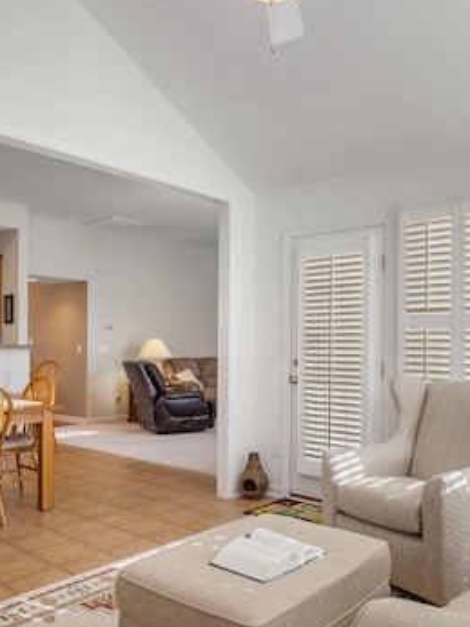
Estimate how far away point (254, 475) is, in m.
4.691
